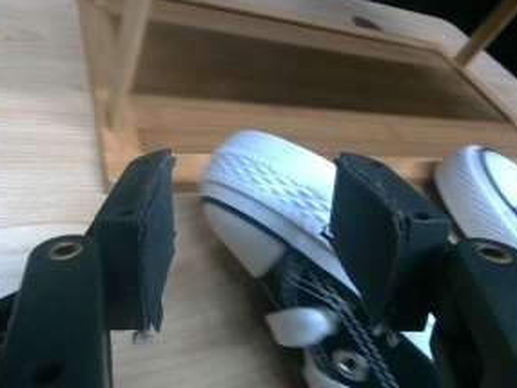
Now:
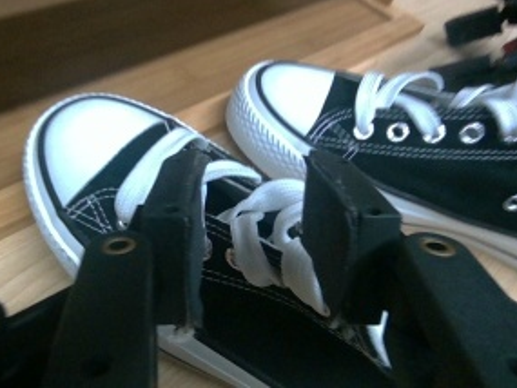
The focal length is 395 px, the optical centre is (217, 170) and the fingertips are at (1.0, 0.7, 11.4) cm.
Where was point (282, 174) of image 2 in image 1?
[481, 231]
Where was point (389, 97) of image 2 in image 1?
out of view
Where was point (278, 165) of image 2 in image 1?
[480, 223]
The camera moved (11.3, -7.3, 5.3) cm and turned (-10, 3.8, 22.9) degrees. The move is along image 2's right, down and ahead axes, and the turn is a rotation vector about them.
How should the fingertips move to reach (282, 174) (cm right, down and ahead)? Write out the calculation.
Match in image 1: (481, 231)
Lens distortion: small
Corrected for the turn = (481, 231) rotated by (10, -3.8, -22.9) degrees = (437, 63)
Shift in x = 437 − 282 = 155 px
Pixels from centre = 437 − 217 = 220 px
Depth = (focal length × move right − pixels from centre × move ahead) / shift = (395 × 11.3 − 220 × 5.3) / 155 = (4463.5 − 1166) / 155 = 3297.5 / 155 = 21.3 cm
Right of the camera = (x − centre x) × depth / focal length = (282 − 217) × 21.3 / 395 = 3.5 cm
Down from the camera = (y − centre y) × depth / focal length = (174 − 170) × 21.3 / 395 = 0.2 cm
From the fingertips = (right, down, depth) − fingertips = (3.5, 0.2, 21.3) − (1.0, 0.7, 11.4) = (2.5, -0.5, 9.9) cm
If I closed now, would that point be between the fingertips? no
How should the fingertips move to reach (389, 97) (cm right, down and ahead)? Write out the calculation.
Match in image 1: out of view, so can't triangulate
Depth by eye ≈ 19.8 cm
Right of the camera = (x − centre x) × depth / focal length = (389 − 217) × 19.8 / 395 = 8.6 cm
Down from the camera = (y − centre y) × depth / focal length = (97 − 170) × 19.8 / 395 = -3.7 cm
From the fingertips = (right, down, depth) − fingertips = (8.6, -3.7, 19.8) − (1.0, 0.7, 11.4) = (7.6, -4.4, 8.4) cm
If I closed now, would that point be between the fingertips? no
